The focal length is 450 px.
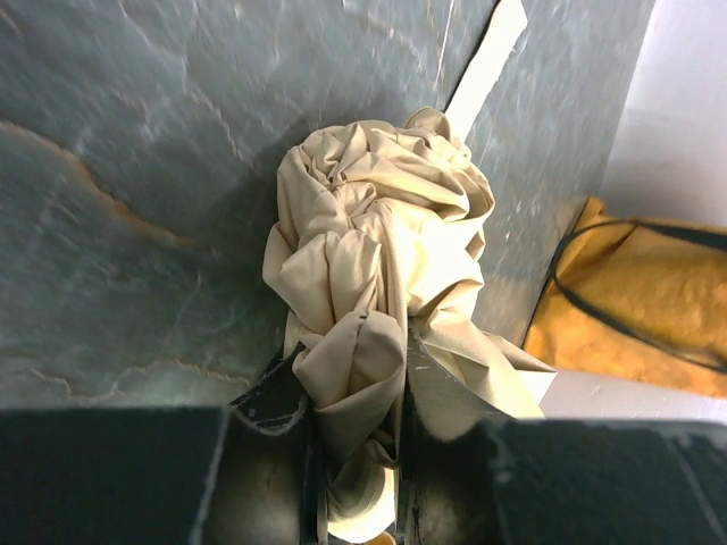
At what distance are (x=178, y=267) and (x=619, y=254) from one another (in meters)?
0.663

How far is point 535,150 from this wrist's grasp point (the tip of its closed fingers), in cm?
24.4

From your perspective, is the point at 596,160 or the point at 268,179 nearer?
the point at 268,179

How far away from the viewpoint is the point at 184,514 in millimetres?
37

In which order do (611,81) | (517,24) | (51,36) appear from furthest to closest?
(611,81) → (517,24) → (51,36)

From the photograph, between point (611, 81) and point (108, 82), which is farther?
point (611, 81)

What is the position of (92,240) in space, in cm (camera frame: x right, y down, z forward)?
(-5.5, -0.7, 8.8)

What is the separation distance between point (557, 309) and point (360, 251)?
0.638 metres

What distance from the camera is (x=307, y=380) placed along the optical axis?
9.3 cm

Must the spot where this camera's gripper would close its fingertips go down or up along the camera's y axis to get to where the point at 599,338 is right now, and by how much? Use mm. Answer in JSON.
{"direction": "down", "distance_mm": 79}

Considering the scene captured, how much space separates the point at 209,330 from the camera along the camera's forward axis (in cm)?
12.5

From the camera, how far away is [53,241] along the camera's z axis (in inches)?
3.23

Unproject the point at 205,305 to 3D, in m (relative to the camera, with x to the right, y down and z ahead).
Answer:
(-0.045, 0.009, 0.120)

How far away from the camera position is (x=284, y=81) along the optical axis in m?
0.111

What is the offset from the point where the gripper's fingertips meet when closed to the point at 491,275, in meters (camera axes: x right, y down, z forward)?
(0.102, -0.018, 0.219)

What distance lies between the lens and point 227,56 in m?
0.096

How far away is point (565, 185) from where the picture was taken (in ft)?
1.571

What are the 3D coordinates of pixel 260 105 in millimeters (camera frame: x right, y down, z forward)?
(-27, -41, 108)

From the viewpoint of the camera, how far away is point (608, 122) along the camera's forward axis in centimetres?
54.6

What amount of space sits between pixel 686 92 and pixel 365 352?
68.1cm

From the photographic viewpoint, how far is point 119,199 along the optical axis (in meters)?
0.089

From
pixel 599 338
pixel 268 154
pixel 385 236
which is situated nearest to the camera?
pixel 385 236

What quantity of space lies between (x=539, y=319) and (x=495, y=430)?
2.307 feet

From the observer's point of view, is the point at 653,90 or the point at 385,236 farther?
the point at 653,90

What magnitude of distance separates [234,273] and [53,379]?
4.8cm

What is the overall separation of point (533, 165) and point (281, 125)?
10.62 inches

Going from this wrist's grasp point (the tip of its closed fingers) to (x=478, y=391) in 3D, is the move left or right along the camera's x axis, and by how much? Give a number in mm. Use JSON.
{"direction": "right", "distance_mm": 33}
